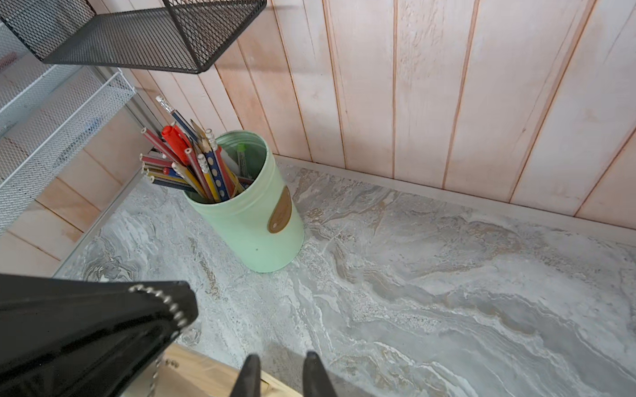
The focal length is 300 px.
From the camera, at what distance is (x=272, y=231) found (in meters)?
0.350

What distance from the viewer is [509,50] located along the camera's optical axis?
0.283 meters

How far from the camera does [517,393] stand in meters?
0.295

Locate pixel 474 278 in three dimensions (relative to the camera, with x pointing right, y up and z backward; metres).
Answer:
(0.172, -0.084, -0.358)

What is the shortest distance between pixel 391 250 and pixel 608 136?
22.3 centimetres

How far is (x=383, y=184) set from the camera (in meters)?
0.456

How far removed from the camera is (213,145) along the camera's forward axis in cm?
27.3

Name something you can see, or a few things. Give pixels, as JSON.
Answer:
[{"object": "necklace", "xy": [163, 297]}]

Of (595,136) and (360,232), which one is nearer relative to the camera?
(595,136)

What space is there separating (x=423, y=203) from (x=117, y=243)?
1.736ft

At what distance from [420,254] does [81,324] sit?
14.34 inches

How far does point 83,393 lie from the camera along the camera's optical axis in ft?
0.292

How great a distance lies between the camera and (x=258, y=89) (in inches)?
18.03

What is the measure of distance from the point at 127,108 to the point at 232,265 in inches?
16.18

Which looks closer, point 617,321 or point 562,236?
point 617,321

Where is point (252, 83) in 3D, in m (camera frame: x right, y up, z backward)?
(-0.104, 0.165, -0.453)

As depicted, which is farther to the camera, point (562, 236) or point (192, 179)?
point (562, 236)

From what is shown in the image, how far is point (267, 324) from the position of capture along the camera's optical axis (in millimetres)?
377
